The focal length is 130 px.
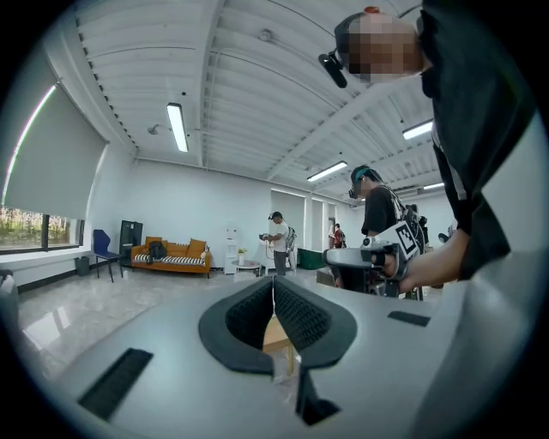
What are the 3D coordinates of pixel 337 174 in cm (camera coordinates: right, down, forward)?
(201.5, -130.1, 369.8)

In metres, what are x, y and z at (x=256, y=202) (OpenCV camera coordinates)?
(-0.503, -0.412, 3.983)

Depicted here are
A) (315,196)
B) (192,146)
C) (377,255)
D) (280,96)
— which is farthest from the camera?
(315,196)

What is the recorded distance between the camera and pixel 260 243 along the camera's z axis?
3.859 m

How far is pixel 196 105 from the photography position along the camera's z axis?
1353 mm

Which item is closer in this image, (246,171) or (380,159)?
(380,159)

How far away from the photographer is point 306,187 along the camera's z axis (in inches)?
185.87

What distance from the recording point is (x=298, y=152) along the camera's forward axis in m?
2.519

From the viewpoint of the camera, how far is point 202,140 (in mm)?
2278

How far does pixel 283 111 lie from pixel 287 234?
86.55 inches

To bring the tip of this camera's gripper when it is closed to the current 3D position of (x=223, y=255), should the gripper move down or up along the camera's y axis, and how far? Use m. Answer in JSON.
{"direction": "down", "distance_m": 1.020}

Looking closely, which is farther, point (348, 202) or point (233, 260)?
point (348, 202)

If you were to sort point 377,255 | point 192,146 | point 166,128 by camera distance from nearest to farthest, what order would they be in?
point 377,255 < point 166,128 < point 192,146

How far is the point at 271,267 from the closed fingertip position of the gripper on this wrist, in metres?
3.787

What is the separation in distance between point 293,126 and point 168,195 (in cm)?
343.1

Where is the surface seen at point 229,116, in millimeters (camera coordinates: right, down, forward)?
(-742, -1705, 1820)

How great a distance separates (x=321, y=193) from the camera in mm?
5136

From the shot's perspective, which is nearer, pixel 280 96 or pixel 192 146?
pixel 280 96

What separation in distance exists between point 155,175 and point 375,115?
5.062 m

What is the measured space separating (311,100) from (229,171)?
9.151 ft

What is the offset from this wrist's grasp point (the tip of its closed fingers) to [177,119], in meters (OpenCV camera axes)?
(-1.410, -1.466, 1.252)

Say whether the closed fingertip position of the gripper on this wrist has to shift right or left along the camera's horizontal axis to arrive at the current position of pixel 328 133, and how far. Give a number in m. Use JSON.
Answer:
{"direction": "right", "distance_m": 0.930}

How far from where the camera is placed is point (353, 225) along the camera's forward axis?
6074 mm

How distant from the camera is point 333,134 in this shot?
210.6cm

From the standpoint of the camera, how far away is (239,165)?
3.542 metres

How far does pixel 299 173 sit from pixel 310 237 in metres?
2.418

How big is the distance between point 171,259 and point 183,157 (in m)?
2.655
